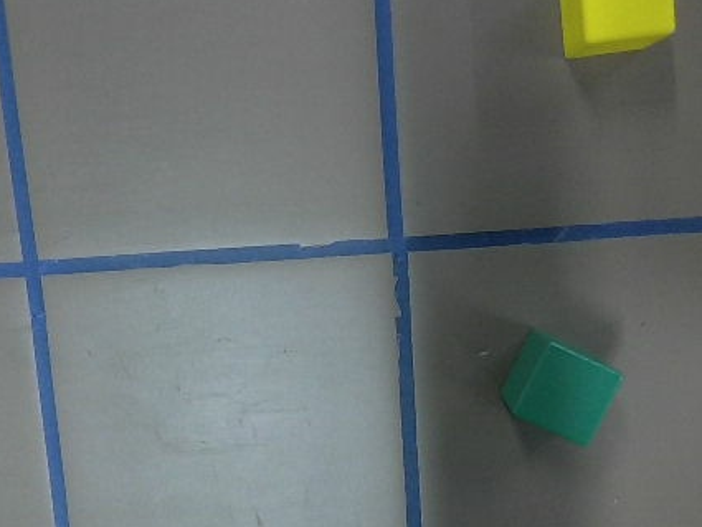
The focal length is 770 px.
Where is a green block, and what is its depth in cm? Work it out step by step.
Pixel: (562, 390)
Edges: (514, 367), (604, 412)
Size in the image = √((604 − 514)² + (412 − 367)²) = 101 px
Physical size ≈ 6.1 cm
Distance = focal length × physical size ÷ size in the image = 770 × 6.1 ÷ 101 = 46.5 cm
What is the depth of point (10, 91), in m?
0.484
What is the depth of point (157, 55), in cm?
47.6
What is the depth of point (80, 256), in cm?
50.6
